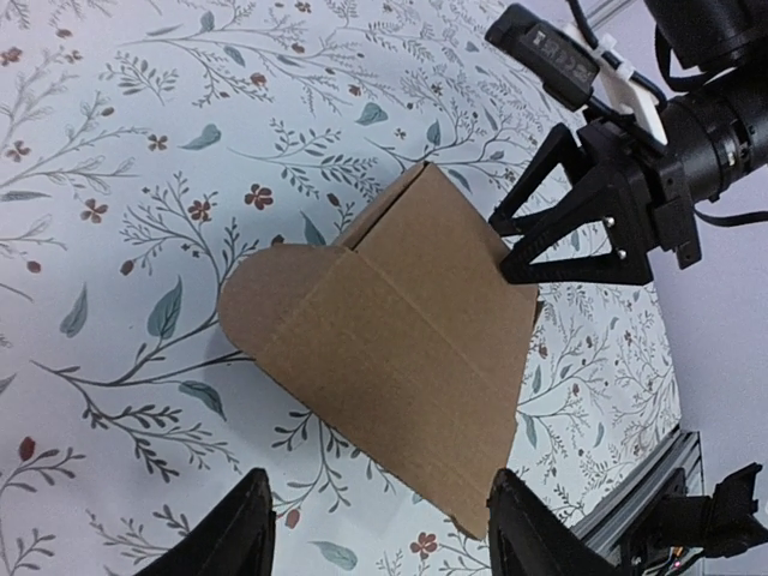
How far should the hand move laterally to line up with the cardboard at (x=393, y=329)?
0.4 cm right

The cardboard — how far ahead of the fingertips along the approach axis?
5.9 cm

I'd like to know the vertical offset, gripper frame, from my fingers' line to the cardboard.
1.3 cm up

